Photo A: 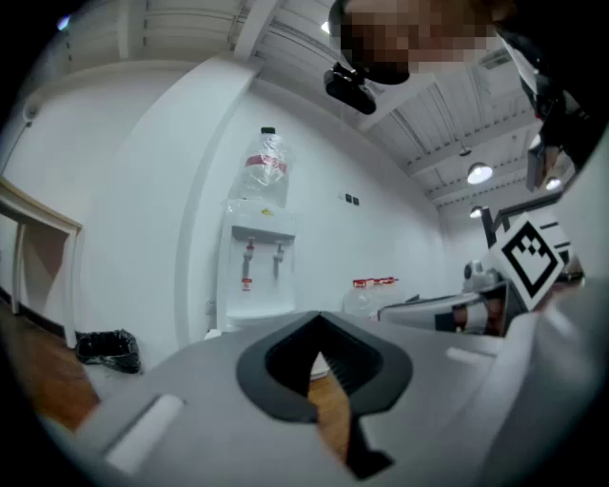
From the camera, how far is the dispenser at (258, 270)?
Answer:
47.9 cm.
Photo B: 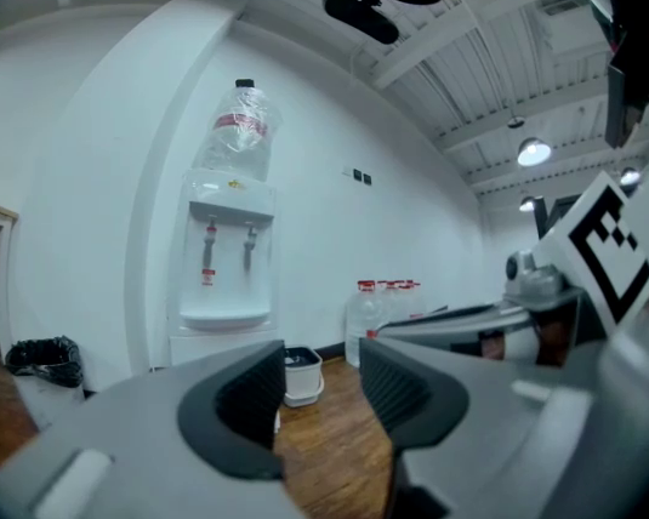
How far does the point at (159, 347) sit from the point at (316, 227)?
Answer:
101.5 cm.
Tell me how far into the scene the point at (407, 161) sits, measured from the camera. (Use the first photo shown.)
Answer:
255.4 cm.
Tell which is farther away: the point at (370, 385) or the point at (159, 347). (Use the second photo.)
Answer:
The point at (159, 347).
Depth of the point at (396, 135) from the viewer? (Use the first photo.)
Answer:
198.4 cm.
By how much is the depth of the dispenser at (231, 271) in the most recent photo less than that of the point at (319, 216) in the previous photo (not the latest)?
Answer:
70.9 cm.
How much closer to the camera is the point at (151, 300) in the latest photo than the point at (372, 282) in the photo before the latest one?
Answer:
58.6 cm.
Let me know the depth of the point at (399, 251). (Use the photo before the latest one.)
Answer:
183.8 cm.
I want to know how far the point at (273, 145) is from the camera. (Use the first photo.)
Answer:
60.6 cm.
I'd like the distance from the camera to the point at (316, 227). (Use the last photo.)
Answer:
109.7 cm.
